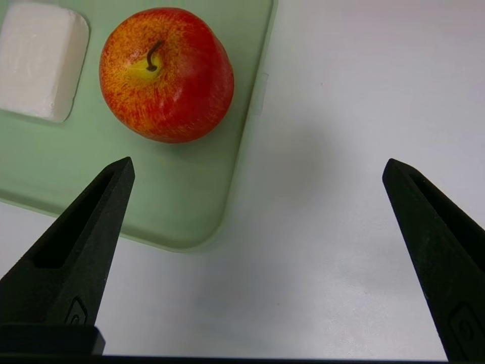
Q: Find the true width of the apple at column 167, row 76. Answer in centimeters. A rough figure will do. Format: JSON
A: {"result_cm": 7}
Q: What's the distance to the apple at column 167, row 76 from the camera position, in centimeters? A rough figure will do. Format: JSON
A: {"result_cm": 18}
